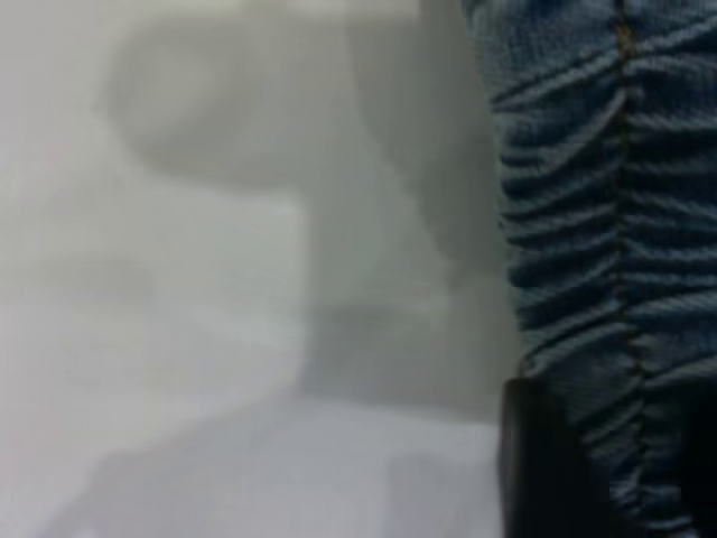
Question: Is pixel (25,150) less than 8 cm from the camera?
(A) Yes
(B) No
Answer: (B)

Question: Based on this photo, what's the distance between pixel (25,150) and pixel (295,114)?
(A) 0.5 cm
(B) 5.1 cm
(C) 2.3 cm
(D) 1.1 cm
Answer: (B)

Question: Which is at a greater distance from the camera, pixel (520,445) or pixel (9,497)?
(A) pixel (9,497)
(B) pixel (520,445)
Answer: (A)

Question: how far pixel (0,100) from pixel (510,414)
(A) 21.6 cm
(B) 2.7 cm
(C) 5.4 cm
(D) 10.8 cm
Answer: (D)

